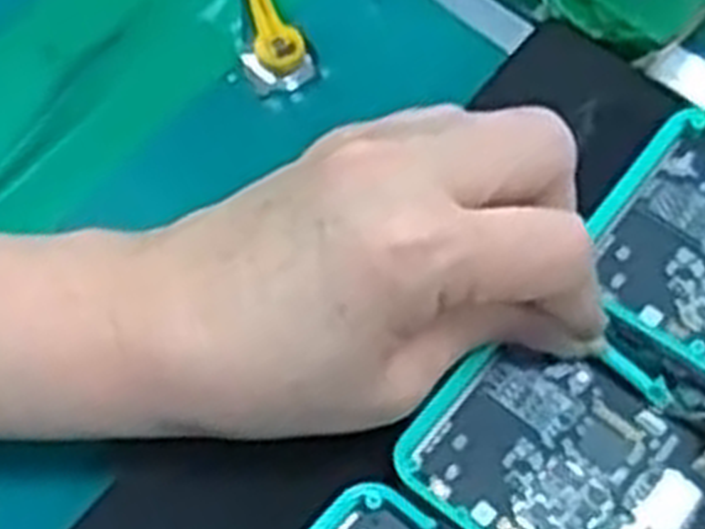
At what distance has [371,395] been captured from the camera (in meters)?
0.326

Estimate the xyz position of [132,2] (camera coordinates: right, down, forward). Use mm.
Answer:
(-75, -88, 433)

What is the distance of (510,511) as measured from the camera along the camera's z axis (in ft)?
1.168

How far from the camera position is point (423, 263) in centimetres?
30.8

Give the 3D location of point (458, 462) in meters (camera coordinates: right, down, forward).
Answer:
(0.028, 0.054, 0.360)

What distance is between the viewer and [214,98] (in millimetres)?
430

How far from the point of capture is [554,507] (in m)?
0.357

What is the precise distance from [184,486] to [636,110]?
0.186 meters

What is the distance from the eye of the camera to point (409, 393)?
1.104ft

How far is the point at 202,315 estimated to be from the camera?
0.317 meters

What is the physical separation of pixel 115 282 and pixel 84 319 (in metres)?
0.013

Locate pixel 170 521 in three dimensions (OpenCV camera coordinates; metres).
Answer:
(-0.051, 0.071, 0.354)

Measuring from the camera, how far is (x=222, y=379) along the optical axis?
0.320 meters

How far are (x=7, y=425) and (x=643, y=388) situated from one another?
174mm

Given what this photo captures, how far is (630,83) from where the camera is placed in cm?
42.9
